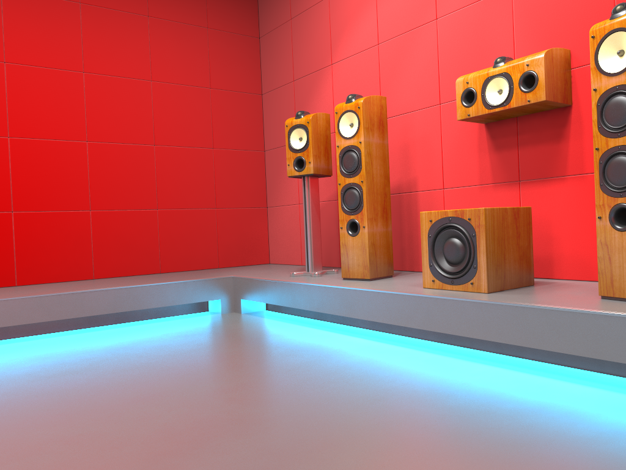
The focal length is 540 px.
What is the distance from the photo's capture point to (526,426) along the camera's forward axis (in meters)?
1.46

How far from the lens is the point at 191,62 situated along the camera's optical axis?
441cm

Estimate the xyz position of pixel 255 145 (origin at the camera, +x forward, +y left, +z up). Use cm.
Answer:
(476, 51, 79)

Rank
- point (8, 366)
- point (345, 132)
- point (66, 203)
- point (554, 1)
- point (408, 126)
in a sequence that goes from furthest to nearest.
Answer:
point (66, 203) > point (408, 126) > point (345, 132) > point (554, 1) > point (8, 366)

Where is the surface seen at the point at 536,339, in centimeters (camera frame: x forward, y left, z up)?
(190, -78, -37)

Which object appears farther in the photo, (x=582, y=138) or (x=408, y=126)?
(x=408, y=126)

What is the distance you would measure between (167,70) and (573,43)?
2974mm

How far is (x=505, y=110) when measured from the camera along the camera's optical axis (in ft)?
8.58

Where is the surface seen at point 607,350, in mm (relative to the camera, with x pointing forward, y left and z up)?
(1708, -927, -365)

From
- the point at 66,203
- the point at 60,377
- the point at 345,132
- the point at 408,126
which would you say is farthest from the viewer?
the point at 66,203

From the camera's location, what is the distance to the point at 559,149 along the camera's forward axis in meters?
2.62

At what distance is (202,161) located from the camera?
446 centimetres

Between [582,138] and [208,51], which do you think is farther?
[208,51]

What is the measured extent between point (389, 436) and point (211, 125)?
11.7ft

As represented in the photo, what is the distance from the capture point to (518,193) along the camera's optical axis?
2.81m

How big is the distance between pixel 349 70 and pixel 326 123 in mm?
568

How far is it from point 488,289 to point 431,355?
365mm

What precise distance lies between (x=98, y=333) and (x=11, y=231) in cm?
110

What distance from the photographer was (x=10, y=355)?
2653 mm

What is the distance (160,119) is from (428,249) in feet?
8.67

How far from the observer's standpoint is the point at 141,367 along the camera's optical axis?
2.29 m

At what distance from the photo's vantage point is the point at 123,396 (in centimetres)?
189

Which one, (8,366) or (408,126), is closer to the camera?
(8,366)
